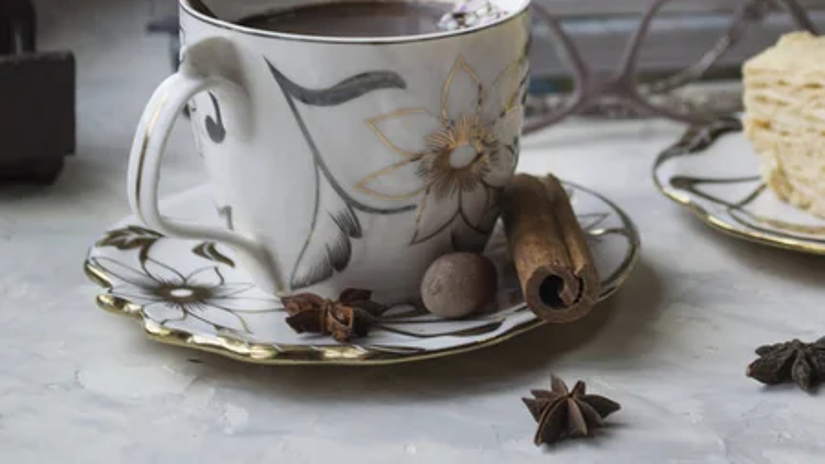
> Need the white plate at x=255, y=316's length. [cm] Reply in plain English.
Taking its longest dimension, the white plate at x=255, y=316 measures about 14.2 cm.
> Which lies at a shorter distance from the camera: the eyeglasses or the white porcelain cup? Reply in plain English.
The eyeglasses and the white porcelain cup differ in depth, and the closer of them is the white porcelain cup.
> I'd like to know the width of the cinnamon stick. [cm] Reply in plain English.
The real-world width of the cinnamon stick is close to 2.0 cm.
